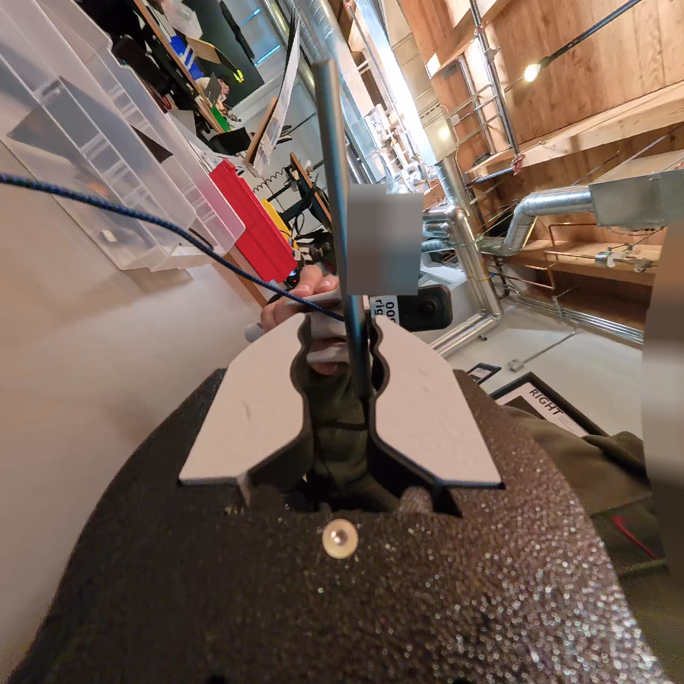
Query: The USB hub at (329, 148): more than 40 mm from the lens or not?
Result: yes
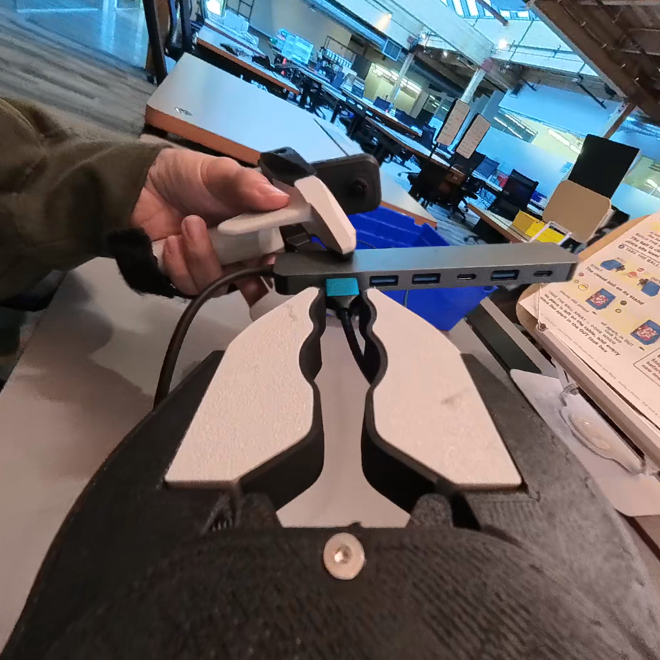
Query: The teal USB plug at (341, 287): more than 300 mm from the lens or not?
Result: no
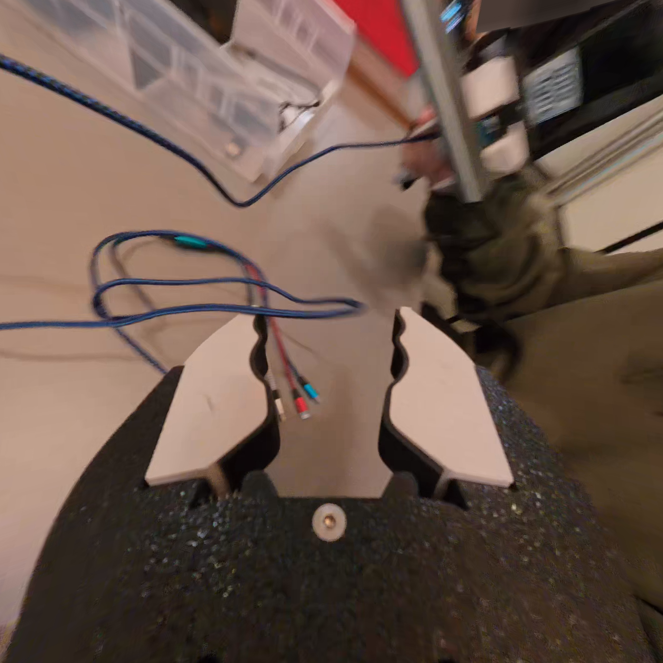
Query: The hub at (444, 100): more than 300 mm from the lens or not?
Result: no
